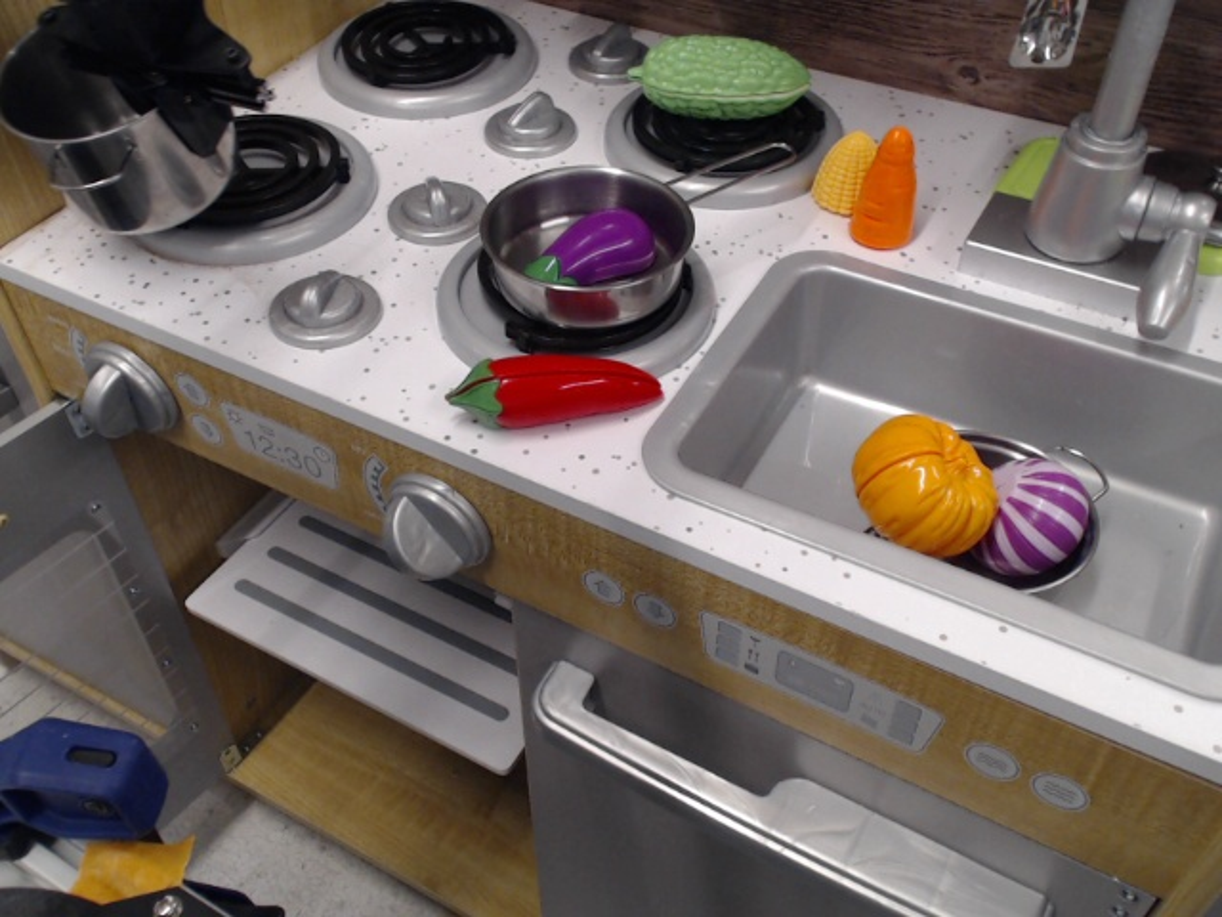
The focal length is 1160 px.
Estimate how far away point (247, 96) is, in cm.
49.0
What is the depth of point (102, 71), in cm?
51.6
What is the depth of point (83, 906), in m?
0.261
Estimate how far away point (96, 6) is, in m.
0.455
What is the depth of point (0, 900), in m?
0.262
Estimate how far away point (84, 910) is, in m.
0.260
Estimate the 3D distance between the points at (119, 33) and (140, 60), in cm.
1.5
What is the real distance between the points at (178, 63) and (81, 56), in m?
0.066
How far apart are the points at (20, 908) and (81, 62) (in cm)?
39.0
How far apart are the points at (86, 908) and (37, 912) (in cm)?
1.1
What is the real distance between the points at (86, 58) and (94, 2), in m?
0.065
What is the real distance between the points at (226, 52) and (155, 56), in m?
0.029
